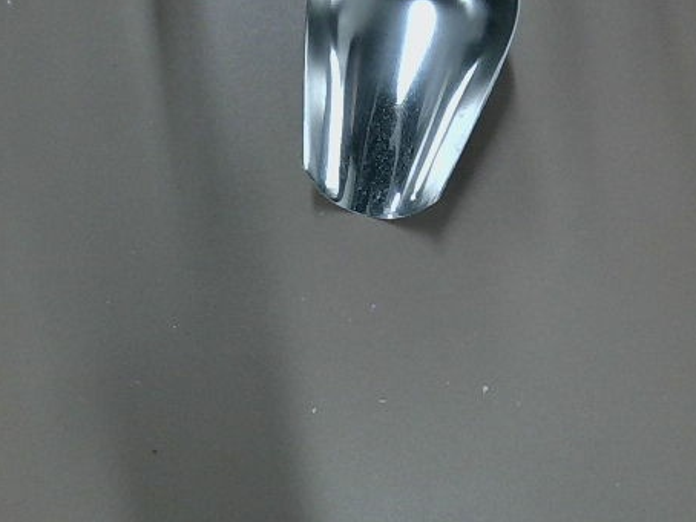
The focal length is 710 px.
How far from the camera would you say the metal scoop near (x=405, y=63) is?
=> ~335 mm
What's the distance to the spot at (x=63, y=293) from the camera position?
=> ~362 mm
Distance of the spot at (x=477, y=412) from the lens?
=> ~350 mm
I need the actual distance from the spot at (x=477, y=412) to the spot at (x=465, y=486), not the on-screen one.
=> ~37 mm
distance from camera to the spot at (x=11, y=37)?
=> ~370 mm
